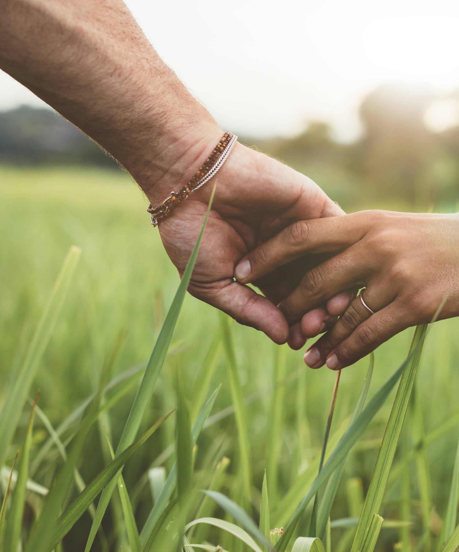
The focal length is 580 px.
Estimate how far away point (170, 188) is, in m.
0.340
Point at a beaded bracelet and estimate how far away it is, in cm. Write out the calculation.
Location: (196, 179)
Edges: (151, 223), (236, 138)
Apparent span = √((236 − 151)² + (223 − 138)²) = 120 px
Physical span ≈ 6.8 cm
Distance from the camera = focal length × physical span / apparent span = 580 × 6.8 / 120 = 32.9 cm
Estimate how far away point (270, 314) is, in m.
0.350
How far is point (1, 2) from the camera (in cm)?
26.3
